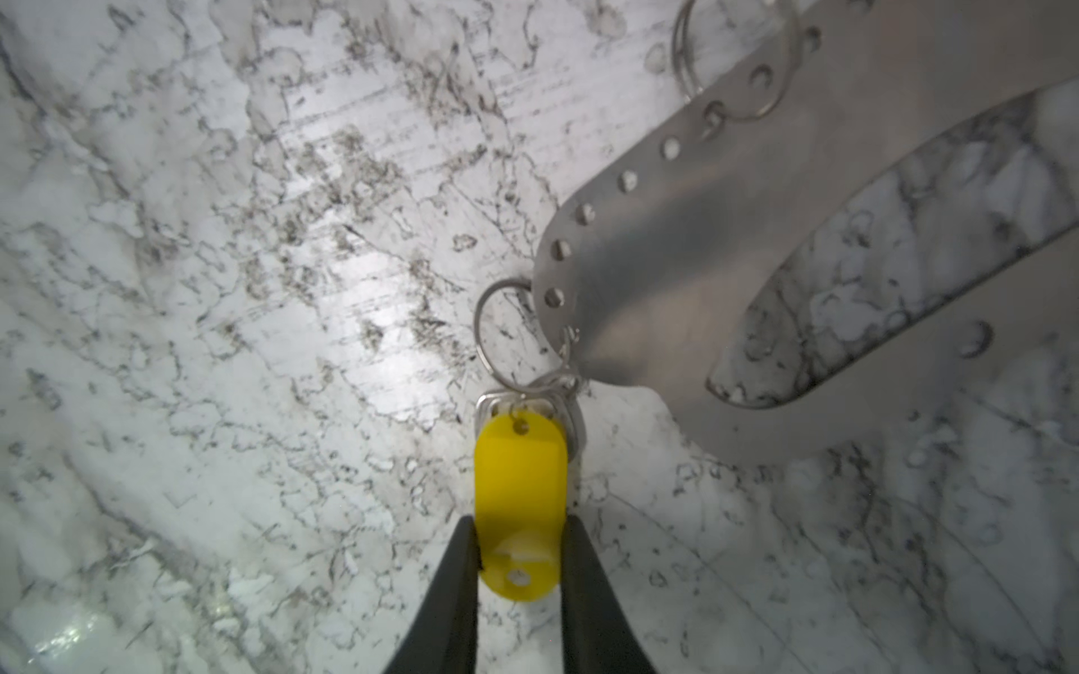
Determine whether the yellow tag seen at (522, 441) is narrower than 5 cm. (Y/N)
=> Y
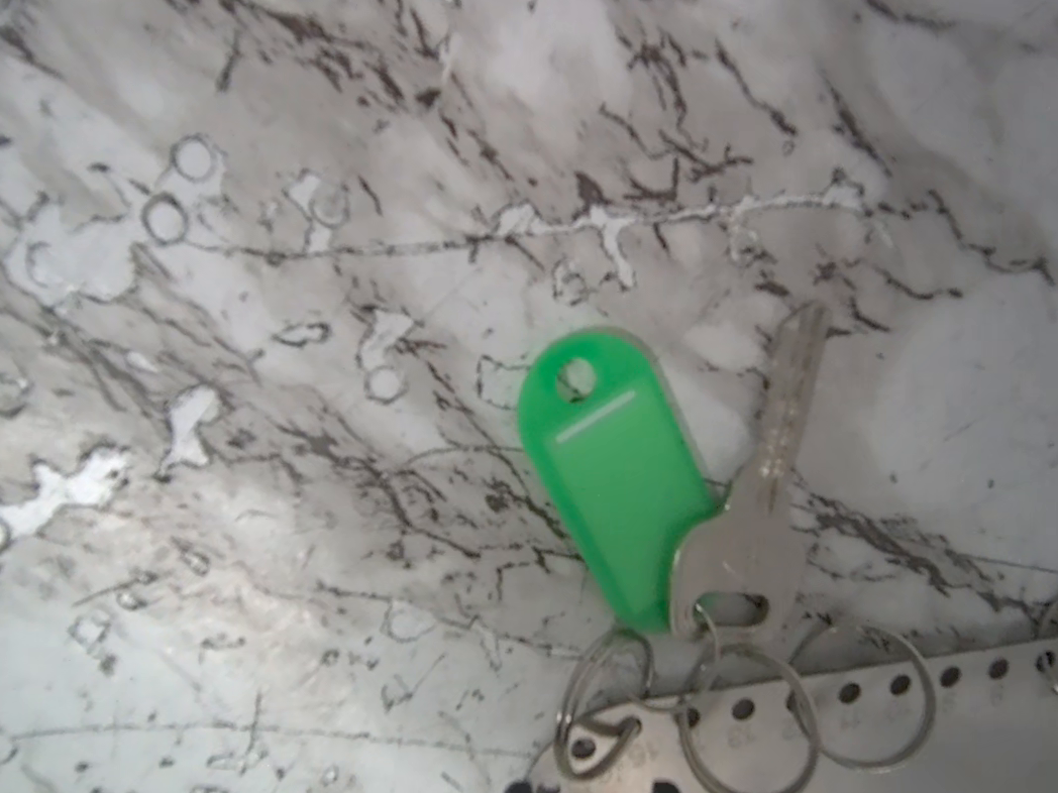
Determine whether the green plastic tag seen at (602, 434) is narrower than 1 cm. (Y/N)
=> N
